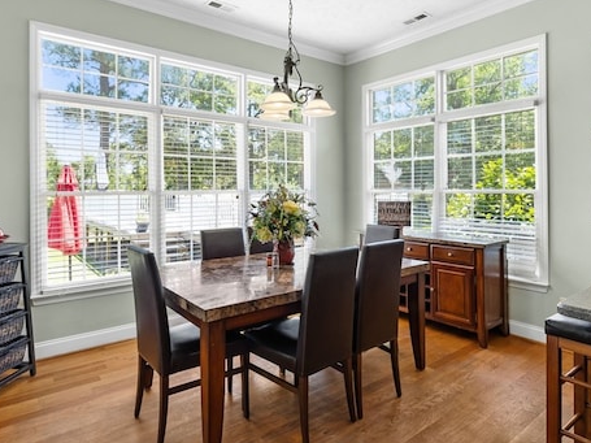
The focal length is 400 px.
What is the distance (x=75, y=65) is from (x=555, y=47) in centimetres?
413

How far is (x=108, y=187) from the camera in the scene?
3519 millimetres

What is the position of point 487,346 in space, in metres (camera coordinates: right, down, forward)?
(1.64, 1.06, 3.61)

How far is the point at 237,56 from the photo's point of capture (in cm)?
429

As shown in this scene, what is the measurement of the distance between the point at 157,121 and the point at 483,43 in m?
3.27

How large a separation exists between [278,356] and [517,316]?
8.87ft

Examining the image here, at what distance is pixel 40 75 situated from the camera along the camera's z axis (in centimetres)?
314

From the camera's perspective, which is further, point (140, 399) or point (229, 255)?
point (229, 255)

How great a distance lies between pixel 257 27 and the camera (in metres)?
4.31

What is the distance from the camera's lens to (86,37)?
10.8 ft

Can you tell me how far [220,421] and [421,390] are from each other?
1.50 m

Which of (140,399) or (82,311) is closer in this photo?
(140,399)

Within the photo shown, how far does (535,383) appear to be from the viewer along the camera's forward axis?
9.61 ft

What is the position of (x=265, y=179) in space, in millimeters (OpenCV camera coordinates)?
(-359, -494, 4699)

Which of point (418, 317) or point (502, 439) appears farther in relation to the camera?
point (418, 317)

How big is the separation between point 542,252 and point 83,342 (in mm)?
4073

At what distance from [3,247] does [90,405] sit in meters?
1.21

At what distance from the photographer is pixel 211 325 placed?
191 cm

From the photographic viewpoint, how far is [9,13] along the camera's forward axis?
2951 mm

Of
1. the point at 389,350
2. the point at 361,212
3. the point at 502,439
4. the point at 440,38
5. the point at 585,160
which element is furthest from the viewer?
the point at 361,212

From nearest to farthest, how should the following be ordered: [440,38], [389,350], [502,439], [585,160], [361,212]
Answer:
[502,439], [389,350], [585,160], [440,38], [361,212]

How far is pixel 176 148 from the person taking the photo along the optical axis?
391cm

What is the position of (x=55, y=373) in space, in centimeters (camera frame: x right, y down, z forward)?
(-180, 113, 299)
